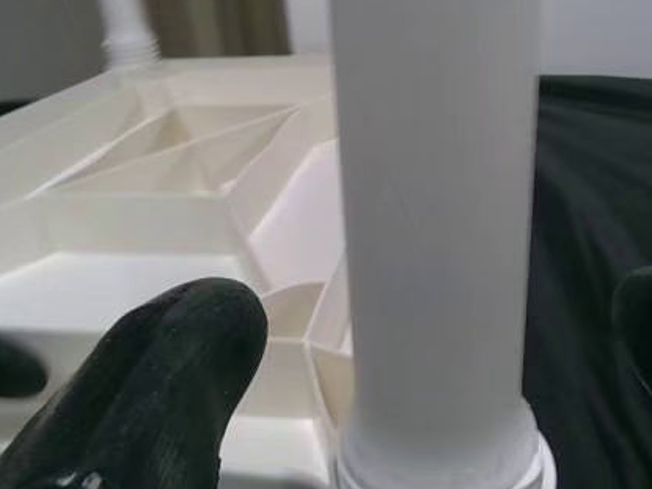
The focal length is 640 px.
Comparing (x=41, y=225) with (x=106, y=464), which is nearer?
(x=106, y=464)

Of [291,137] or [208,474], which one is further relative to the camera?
[291,137]

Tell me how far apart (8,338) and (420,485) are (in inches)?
5.79

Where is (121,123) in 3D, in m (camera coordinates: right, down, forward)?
(-0.161, -0.096, 0.519)

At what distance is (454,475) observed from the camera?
0.128 meters

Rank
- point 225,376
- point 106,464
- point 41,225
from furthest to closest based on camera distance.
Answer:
point 41,225
point 225,376
point 106,464

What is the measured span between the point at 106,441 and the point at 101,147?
45.7 centimetres

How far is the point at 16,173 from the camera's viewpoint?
16.65 inches

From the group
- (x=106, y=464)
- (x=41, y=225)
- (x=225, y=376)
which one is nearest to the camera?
(x=106, y=464)

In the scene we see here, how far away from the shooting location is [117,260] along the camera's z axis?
31.3 cm

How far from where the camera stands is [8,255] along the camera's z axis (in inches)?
12.44

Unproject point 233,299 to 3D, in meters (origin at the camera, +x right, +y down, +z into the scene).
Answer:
(-0.013, 0.008, 0.093)

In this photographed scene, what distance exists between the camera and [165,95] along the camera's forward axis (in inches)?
21.48

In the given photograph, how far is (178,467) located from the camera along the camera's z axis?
0.234 feet

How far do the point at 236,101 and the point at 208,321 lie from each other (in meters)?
0.470

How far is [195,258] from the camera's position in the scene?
30.8 centimetres

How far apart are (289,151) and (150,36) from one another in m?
0.208

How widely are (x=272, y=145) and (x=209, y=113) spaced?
0.146 m

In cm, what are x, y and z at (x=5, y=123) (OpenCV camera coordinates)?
(-22.8, -8.7, 47.7)

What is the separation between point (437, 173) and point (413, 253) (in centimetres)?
1.5

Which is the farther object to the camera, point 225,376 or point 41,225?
point 41,225

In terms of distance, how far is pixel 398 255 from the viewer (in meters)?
0.108

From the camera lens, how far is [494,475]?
0.129m
